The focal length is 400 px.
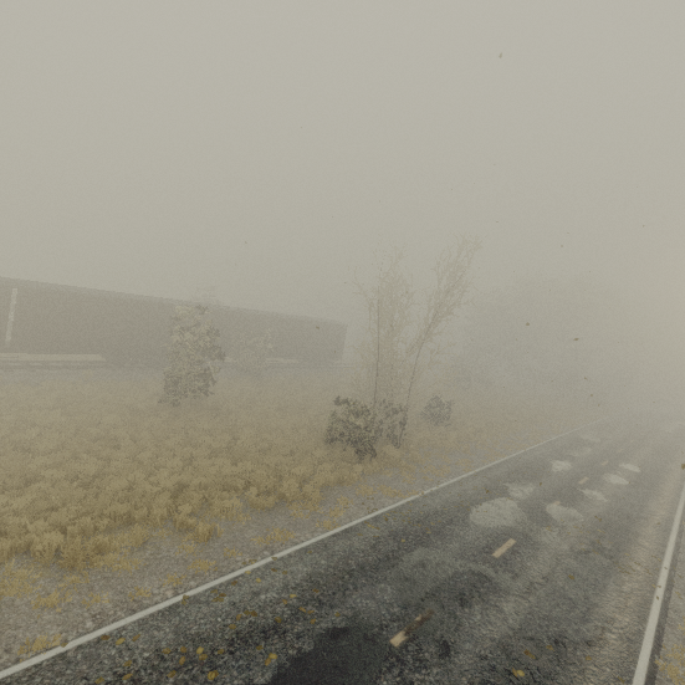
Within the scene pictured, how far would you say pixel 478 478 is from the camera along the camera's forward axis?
18296mm

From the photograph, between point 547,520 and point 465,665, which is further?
point 547,520

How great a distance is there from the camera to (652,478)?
73.3 feet

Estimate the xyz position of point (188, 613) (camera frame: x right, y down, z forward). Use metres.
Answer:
(-3.10, 5.44, 8.35)

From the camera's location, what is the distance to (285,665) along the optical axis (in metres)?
7.44

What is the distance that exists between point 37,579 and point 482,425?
25803 millimetres

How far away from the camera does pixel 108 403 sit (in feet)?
68.4

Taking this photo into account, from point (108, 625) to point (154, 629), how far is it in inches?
33.8

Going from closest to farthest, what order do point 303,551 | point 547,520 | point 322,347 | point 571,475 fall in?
1. point 303,551
2. point 547,520
3. point 571,475
4. point 322,347

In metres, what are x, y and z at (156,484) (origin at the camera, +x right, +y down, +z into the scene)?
(-6.13, 4.65, 13.45)

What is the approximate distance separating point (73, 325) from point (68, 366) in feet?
9.32

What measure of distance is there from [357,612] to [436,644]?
171 centimetres

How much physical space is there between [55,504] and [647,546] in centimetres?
1921

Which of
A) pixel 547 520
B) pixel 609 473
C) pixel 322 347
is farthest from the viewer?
pixel 322 347

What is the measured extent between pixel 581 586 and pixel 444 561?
3.80 metres

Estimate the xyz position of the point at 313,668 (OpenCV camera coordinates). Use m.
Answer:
(-0.51, 5.83, 7.47)

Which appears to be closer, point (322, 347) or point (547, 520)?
point (547, 520)

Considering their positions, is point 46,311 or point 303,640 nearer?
point 303,640

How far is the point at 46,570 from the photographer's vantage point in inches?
361
